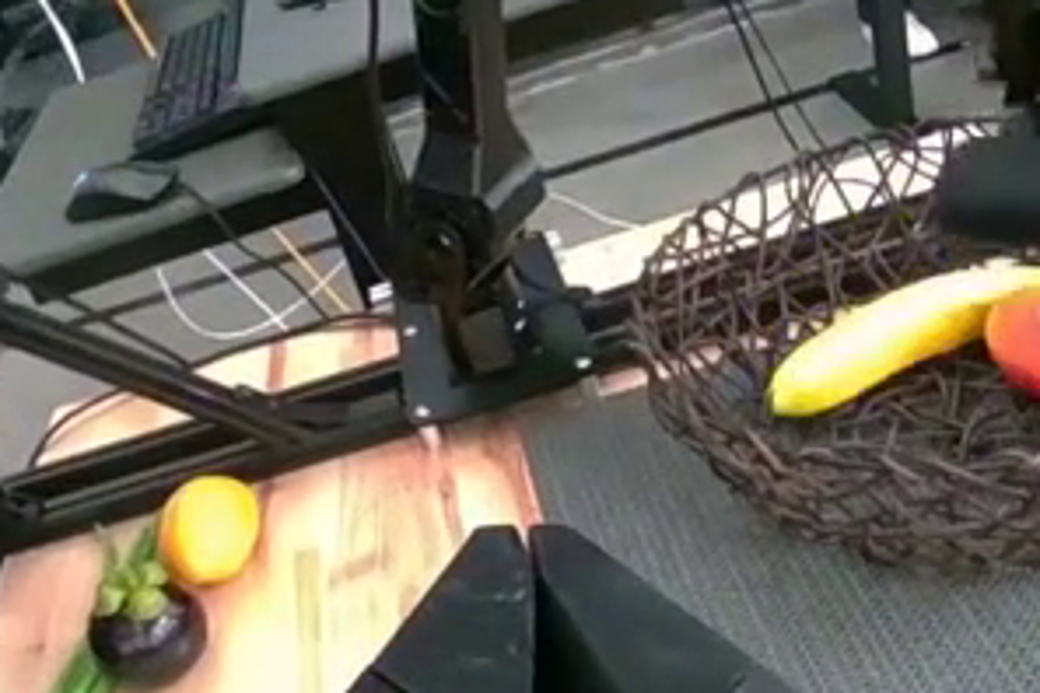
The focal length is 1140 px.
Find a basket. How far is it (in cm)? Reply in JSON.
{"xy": [943, 477], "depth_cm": 43.9}
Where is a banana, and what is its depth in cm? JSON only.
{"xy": [919, 320], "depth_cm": 61.2}
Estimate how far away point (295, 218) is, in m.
1.10
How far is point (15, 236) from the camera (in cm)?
112.3
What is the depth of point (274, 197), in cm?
107.1
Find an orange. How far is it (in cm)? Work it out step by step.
Pixel: (211, 516)
Endpoints: (210, 477), (210, 586)
Apparent span = 586 − 477 = 109 px
Actual span ≈ 6.5 cm
Depth = focal length × actual span ÷ apparent span = 1140 × 6.5 ÷ 109 = 68.0 cm
